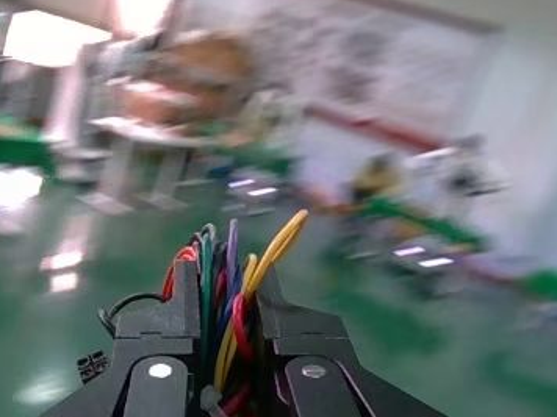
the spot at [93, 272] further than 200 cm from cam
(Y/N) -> Y.
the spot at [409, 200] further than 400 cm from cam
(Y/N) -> Y.
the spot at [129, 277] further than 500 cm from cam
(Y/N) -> N.
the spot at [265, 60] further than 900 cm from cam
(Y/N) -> N.
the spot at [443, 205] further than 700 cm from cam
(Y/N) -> N.
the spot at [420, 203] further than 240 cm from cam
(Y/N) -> Y.
